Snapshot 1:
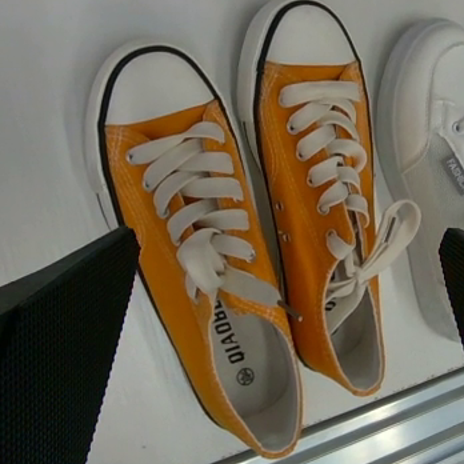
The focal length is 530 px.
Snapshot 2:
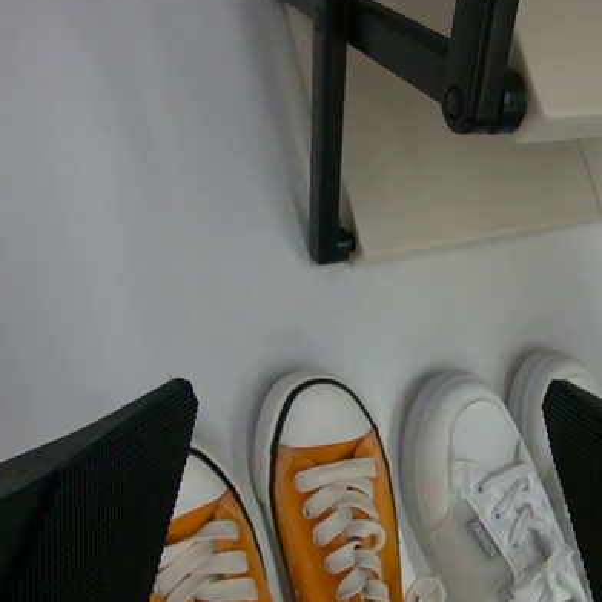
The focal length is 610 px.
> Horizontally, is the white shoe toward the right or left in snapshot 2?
right
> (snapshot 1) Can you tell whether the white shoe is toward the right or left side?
right
